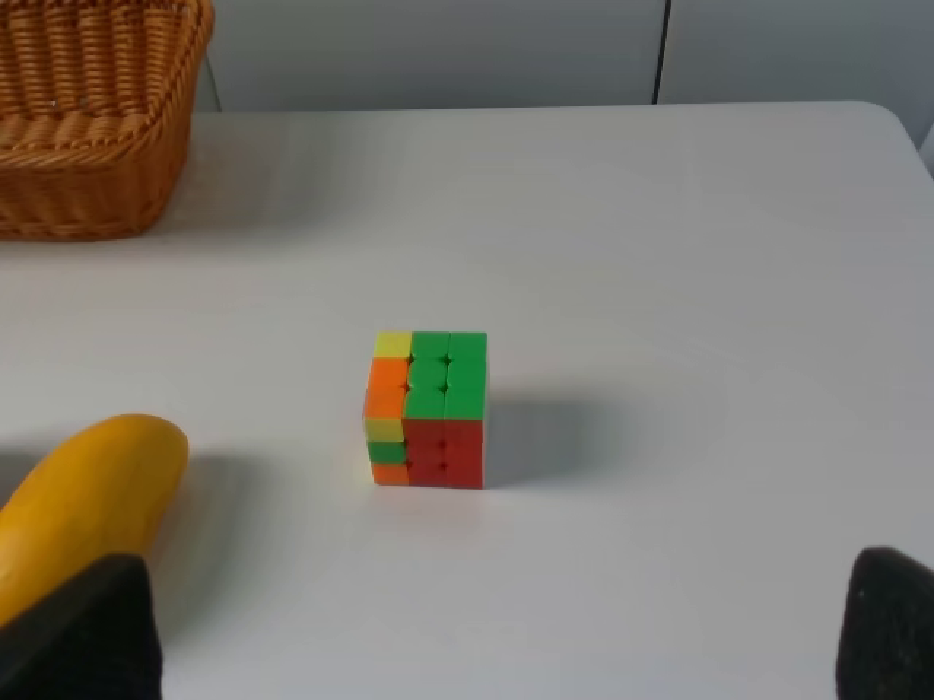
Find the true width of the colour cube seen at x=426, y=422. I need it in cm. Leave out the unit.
5.5
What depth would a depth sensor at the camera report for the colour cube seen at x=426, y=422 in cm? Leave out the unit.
39.2
